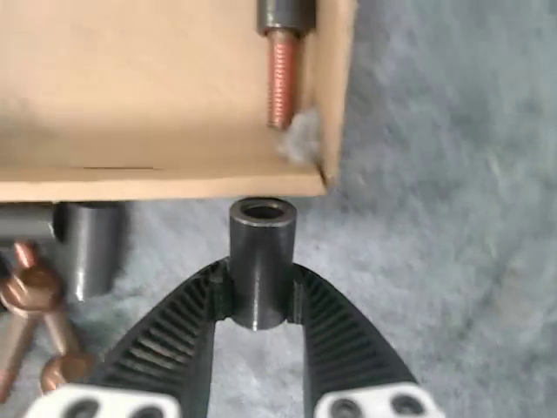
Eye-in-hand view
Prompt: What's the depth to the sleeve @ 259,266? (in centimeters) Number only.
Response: 10.4

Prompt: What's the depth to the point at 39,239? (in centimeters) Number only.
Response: 14.7

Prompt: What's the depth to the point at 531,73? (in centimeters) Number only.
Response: 13.6

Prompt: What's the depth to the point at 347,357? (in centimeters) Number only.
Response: 8.8

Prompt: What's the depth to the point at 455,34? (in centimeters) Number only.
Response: 13.7

